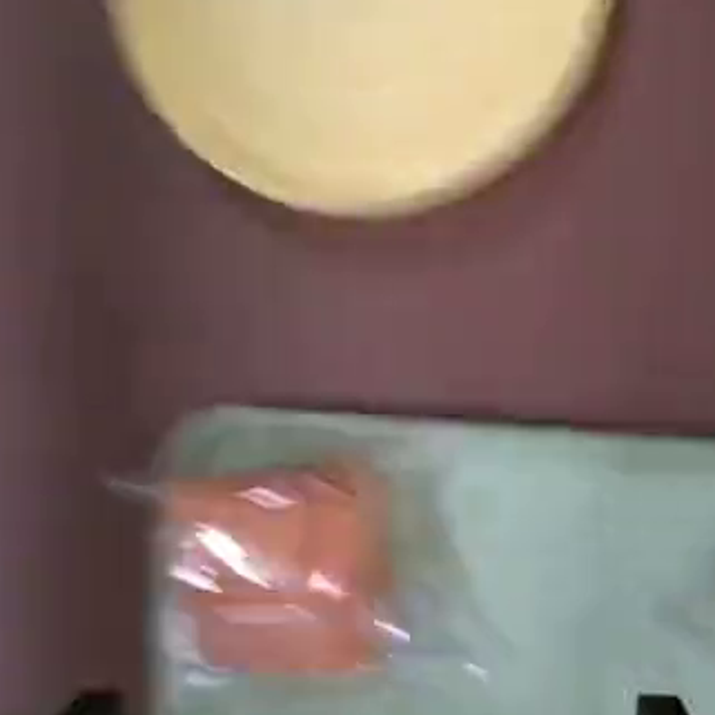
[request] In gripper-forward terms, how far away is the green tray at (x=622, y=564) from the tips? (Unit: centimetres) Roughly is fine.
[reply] Still 19 cm.
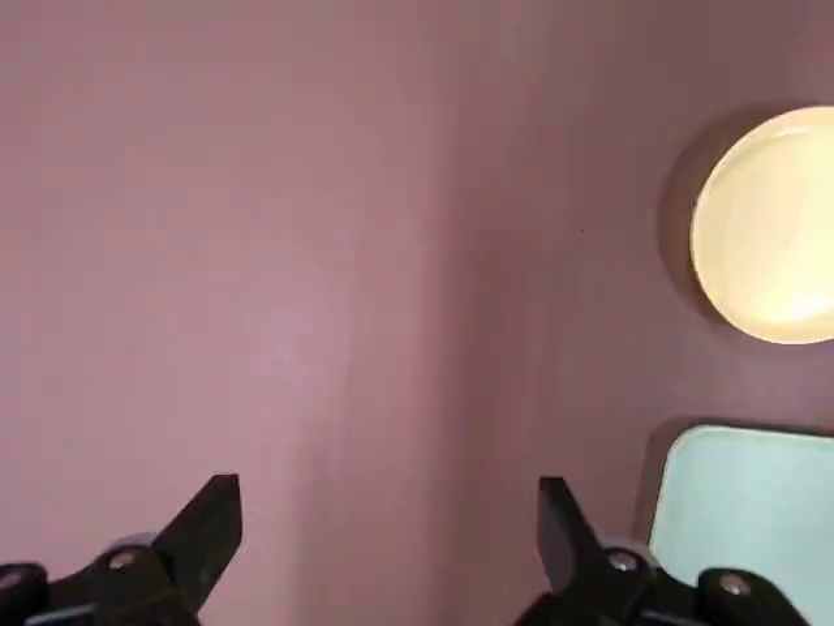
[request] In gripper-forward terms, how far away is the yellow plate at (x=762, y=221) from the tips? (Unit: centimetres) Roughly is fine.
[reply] Still 28 cm.
